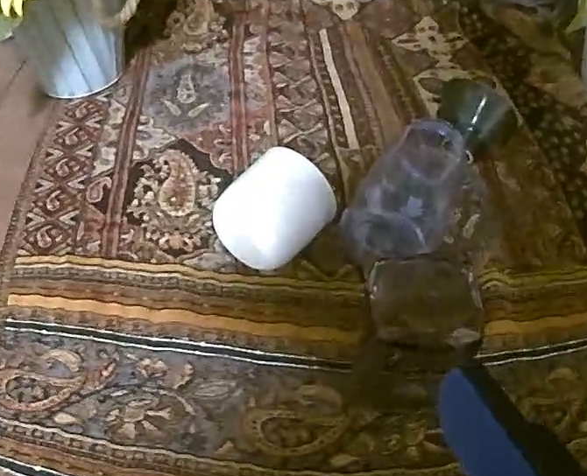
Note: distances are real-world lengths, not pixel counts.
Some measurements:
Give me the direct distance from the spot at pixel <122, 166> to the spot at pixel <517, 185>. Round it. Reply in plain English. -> They're about 0.35 meters apart.
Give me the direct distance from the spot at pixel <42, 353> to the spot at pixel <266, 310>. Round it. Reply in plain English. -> They're about 0.16 meters apart.
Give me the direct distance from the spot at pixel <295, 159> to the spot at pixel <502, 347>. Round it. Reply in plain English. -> They're about 0.19 meters apart.
